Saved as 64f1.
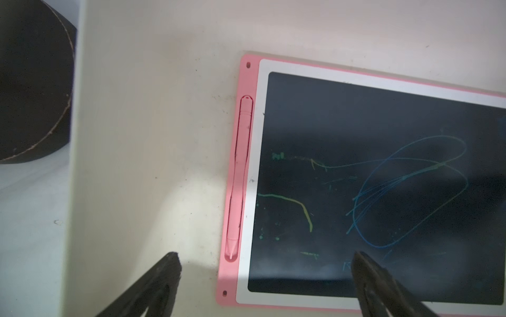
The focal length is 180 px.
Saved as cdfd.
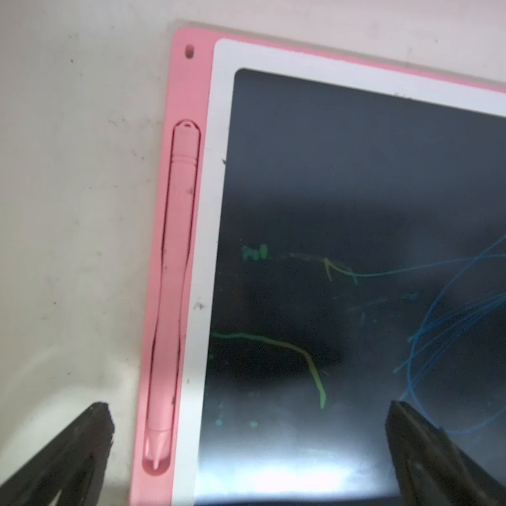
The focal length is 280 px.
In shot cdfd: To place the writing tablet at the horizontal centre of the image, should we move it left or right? left
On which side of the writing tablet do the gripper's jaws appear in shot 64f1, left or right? left
